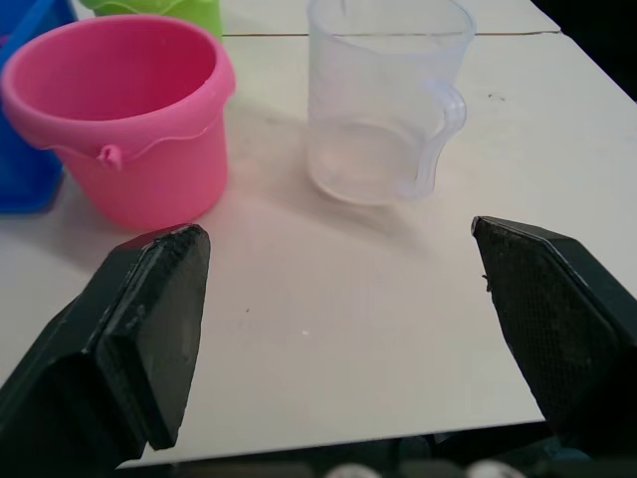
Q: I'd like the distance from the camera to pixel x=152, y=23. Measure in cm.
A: 21.9 cm
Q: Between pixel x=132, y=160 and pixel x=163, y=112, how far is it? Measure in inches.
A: 1.1 in
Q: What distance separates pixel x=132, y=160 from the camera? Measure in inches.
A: 7.1 in
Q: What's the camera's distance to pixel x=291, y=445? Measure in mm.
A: 171 mm
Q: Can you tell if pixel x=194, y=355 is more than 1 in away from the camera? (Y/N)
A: Y
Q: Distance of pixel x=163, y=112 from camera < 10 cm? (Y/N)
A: N
